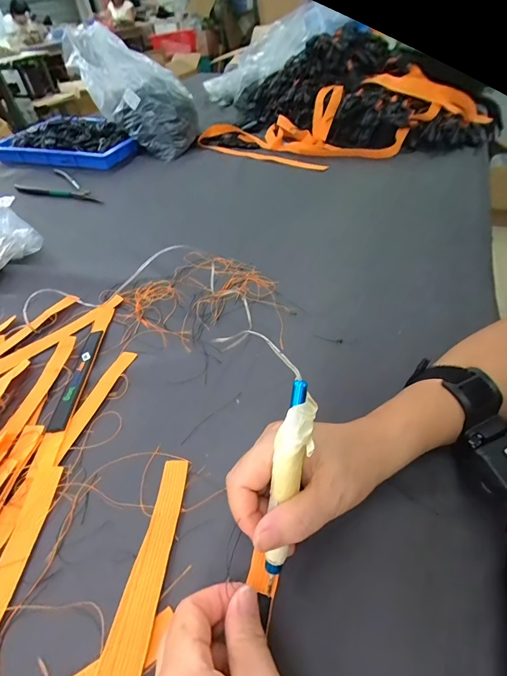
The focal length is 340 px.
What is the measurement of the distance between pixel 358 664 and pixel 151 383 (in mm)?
280

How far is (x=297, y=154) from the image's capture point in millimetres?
812

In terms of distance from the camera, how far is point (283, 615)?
0.221m

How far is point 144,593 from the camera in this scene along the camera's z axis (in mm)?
233

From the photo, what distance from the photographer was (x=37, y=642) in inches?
8.72

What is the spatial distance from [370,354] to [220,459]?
8.15 inches

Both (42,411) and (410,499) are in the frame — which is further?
(42,411)

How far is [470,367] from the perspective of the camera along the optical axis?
10.95 inches

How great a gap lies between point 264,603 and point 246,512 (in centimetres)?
6.9

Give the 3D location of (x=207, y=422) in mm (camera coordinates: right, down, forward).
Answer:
(-44, 82, 330)

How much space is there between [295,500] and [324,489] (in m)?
0.019

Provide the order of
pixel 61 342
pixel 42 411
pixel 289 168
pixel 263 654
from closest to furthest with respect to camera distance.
pixel 263 654
pixel 42 411
pixel 61 342
pixel 289 168

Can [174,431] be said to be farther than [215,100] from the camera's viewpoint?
No

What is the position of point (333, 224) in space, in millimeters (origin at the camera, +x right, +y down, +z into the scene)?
(196, -279, 843)

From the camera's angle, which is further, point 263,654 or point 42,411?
point 42,411

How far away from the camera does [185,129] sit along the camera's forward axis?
847mm

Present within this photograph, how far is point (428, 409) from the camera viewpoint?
0.257 meters

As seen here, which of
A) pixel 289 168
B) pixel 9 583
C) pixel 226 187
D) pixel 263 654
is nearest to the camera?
pixel 263 654

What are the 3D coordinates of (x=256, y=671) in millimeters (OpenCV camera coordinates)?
(1, 165, 170)

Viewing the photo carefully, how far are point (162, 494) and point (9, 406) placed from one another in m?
0.204

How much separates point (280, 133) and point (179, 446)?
0.872 meters

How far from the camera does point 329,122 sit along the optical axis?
835mm

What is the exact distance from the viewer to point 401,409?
26.5 centimetres
